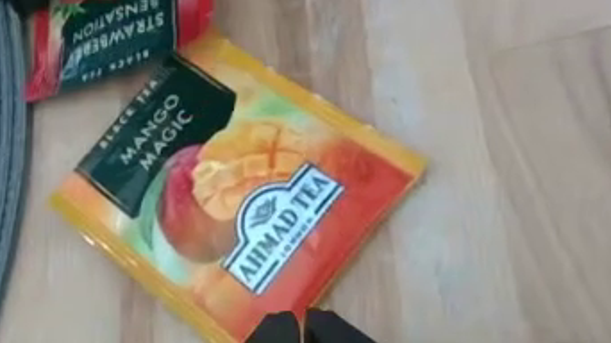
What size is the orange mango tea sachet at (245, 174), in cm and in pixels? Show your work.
True size ~ 6.4 cm
Endpoints: (150, 290), (311, 95)
Apparent size = sqrt((311 - 150)**2 + (290 - 95)**2) = 253 px
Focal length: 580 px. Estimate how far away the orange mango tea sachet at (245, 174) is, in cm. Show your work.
Distance = focal length * true size / apparent size = 580 * 6.4 / 253 = 14.7 cm
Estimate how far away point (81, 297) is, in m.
0.154
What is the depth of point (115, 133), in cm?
16.1
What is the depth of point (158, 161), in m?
0.154
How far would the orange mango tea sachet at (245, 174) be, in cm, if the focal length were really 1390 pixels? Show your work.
Distance = focal length * true size / apparent size = 1390 * 6.4 / 253 = 35.2 cm
